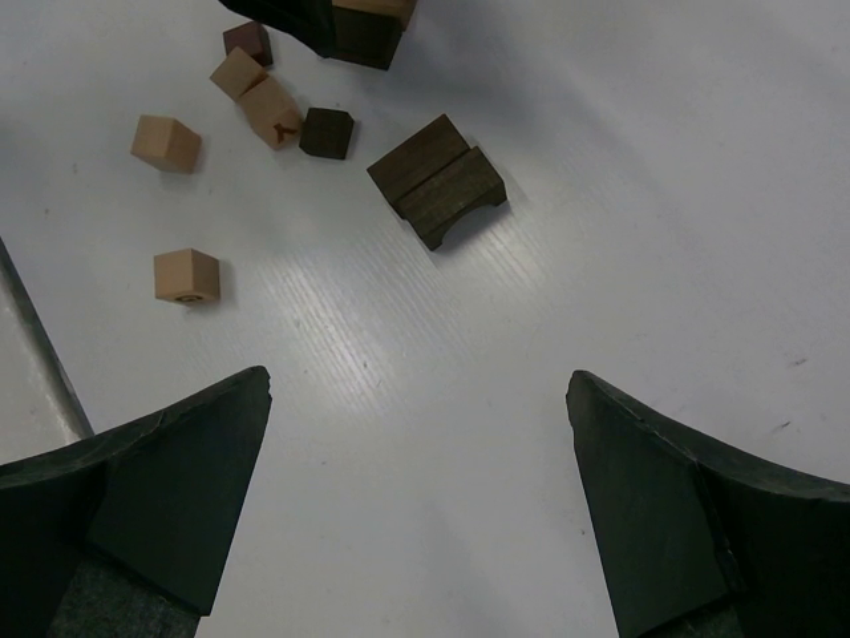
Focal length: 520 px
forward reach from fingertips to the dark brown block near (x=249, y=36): 31.3 cm.
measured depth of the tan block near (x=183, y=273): 34.1 cm.
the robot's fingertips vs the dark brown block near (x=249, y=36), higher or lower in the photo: Lower.
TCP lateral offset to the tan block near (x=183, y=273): Left 16.1 cm.
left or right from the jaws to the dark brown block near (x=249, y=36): Left.
